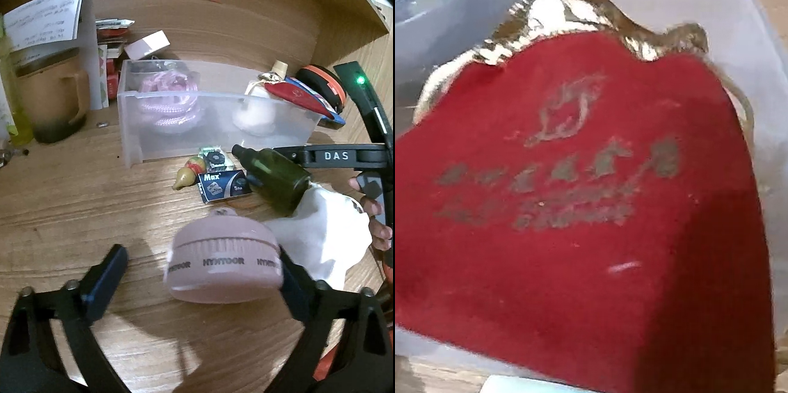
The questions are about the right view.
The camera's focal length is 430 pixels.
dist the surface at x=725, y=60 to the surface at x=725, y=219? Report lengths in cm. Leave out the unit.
15.8
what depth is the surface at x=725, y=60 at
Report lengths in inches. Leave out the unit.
7.4
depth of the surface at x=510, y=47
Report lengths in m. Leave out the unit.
0.099
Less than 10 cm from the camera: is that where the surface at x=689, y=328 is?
Yes
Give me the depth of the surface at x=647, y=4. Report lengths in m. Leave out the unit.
0.183
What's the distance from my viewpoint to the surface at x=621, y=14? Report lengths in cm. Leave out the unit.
9.8
